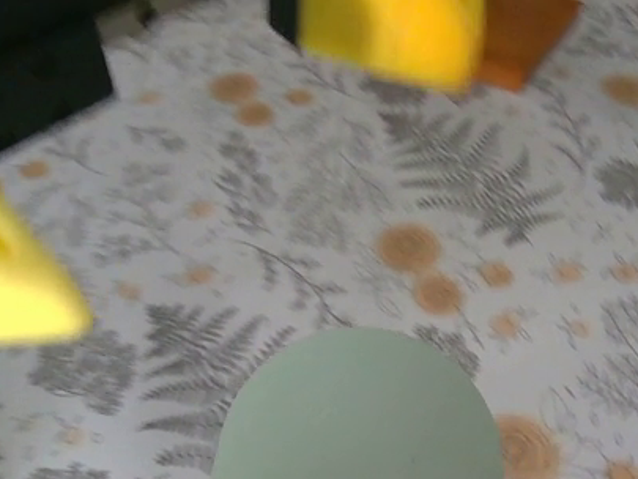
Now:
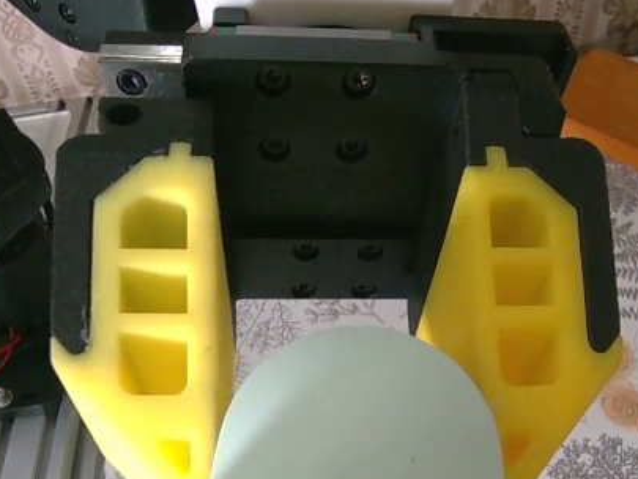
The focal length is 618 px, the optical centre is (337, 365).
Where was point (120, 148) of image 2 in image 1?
moved
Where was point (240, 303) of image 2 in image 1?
hidden
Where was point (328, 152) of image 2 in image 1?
out of view
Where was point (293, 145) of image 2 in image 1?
out of view
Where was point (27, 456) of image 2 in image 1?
out of view
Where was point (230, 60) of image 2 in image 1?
out of view
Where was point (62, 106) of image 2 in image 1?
out of view
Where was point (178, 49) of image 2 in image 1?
out of view
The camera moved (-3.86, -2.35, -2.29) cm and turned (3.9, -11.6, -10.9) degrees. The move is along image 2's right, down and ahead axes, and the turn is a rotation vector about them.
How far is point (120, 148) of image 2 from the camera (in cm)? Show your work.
In image 1: it moved, so can't triangulate
Depth ~ 10.3 cm
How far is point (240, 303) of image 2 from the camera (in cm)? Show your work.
In image 1: hidden, so can't triangulate
Depth ~ 45.1 cm
